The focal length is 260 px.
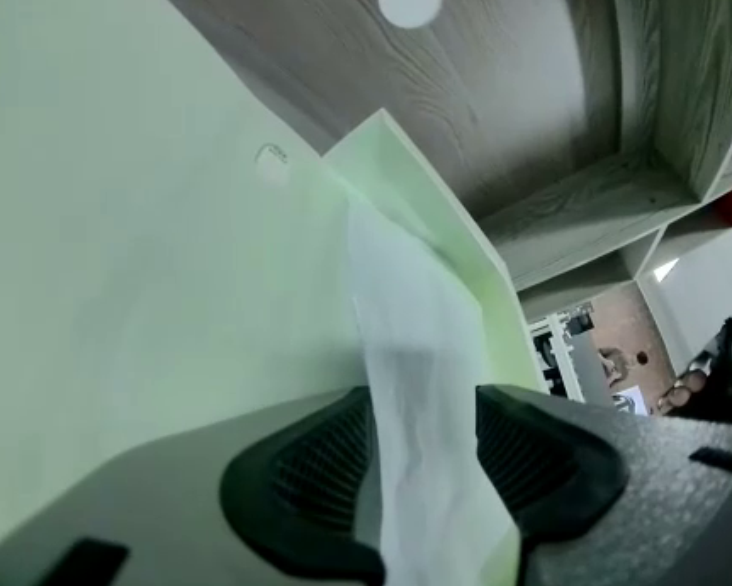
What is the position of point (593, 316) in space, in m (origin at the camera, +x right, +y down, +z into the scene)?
(2.841, 0.379, 2.458)

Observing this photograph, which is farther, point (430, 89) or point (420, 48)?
point (430, 89)

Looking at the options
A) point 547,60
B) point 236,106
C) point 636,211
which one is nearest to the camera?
point 236,106

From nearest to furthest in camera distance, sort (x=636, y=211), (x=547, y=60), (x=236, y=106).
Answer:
(x=236, y=106) < (x=547, y=60) < (x=636, y=211)

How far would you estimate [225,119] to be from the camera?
0.110 meters

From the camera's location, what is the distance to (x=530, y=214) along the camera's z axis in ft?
0.995

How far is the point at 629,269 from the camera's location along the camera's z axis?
34.1cm

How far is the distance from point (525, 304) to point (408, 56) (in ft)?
1.731

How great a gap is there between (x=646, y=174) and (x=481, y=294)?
11.60 inches

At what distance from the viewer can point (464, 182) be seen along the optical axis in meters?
0.294

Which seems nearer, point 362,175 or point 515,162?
point 362,175

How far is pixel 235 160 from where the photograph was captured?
112 mm

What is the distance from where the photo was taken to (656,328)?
1.829 metres

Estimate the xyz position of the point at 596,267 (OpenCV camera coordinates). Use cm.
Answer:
(48.5, -4.5, 40.4)

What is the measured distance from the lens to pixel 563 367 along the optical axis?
1684 millimetres

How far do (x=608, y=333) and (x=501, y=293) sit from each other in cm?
349.2

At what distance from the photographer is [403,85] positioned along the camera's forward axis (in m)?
0.187

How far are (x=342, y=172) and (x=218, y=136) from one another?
7.9 centimetres

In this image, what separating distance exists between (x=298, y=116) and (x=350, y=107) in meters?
0.064

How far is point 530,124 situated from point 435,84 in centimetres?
12.4

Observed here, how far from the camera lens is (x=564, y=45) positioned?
12.3 cm

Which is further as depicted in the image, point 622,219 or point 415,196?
point 622,219

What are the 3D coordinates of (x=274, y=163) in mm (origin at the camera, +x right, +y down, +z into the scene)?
(-51, -67, 128)
